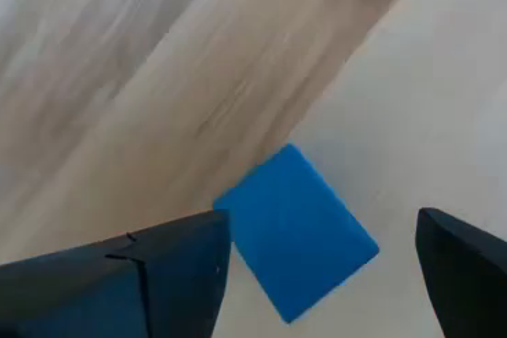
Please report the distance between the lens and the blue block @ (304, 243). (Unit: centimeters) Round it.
12 cm
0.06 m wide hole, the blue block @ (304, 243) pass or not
Yep
